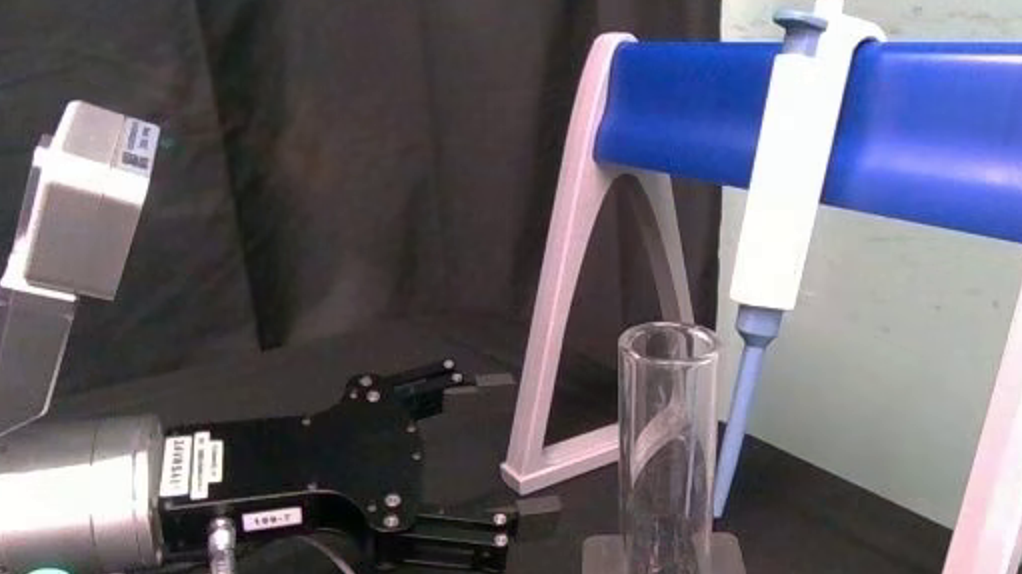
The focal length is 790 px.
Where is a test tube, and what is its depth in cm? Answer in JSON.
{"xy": [657, 565], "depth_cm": 13.8}
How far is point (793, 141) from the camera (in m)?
0.312
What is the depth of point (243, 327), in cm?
71.0
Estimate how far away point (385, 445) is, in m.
0.324
